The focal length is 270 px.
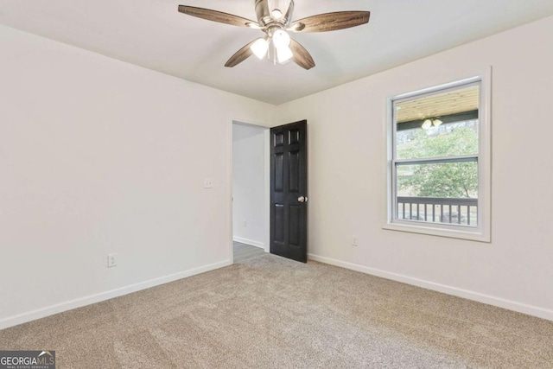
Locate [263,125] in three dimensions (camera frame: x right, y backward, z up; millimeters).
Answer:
(-206, -4105, 904)

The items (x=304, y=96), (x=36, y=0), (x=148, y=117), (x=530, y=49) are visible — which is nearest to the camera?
(x=36, y=0)

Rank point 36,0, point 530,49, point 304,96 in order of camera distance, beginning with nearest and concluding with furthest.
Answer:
point 36,0 < point 530,49 < point 304,96

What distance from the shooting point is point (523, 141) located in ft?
7.38

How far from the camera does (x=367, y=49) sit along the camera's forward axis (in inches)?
100

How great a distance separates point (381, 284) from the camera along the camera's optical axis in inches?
114

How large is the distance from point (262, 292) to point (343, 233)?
4.49 ft

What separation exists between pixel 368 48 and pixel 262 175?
2.53 metres

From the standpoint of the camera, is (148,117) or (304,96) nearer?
(148,117)

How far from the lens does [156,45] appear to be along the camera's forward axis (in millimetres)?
2418

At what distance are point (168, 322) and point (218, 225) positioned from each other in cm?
150

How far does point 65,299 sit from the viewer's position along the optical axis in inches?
93.6

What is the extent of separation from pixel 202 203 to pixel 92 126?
1.41 m

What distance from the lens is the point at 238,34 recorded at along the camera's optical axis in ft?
7.39

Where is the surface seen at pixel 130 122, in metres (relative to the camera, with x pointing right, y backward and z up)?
(-1.51, -2.77, 0.65)

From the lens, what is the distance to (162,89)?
3.02m

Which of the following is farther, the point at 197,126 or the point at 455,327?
the point at 197,126

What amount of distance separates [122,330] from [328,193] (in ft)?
8.81

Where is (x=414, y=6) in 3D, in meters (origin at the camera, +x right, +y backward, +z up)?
(1.00, -1.93, 1.29)

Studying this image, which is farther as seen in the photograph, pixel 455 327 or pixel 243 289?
pixel 243 289

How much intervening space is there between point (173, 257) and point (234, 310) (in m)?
1.16

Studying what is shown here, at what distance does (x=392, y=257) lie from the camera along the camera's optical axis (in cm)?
306

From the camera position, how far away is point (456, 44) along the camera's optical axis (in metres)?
2.50
